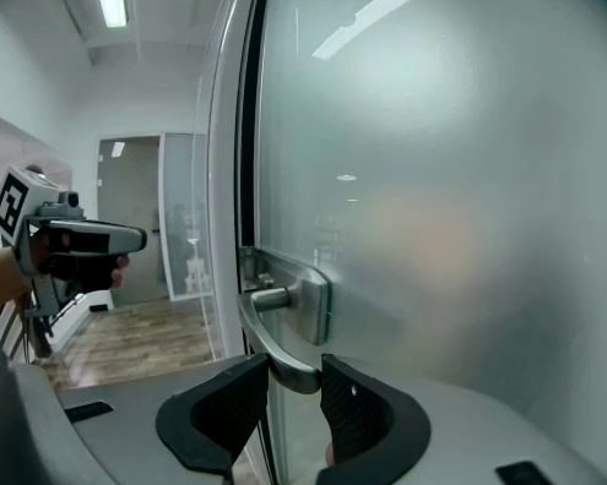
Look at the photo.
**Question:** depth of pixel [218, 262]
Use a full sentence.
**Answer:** Pixel [218, 262] is at a depth of 25.2 centimetres.

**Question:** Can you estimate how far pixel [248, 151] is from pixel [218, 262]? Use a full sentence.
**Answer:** The vector from pixel [218, 262] to pixel [248, 151] has a length of 17.1 centimetres.

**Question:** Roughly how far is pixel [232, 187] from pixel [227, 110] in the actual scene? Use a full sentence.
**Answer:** Pixel [232, 187] and pixel [227, 110] sit about 11.8 centimetres from each other.

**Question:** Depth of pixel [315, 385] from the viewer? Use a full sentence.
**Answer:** The picture puts pixel [315, 385] at a depth of 8.7 centimetres.

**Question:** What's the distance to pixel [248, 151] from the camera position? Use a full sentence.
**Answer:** The camera sees pixel [248, 151] at a depth of 25.7 centimetres.

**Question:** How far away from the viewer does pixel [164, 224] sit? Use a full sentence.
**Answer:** As far as I can tell, pixel [164, 224] is 204.8 centimetres from the camera.

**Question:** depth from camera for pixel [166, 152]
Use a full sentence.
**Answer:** The camera is separated from pixel [166, 152] by 193.0 centimetres.

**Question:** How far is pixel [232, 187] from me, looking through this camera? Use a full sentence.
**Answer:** In camera coordinates, pixel [232, 187] has a depth of 24.9 centimetres.

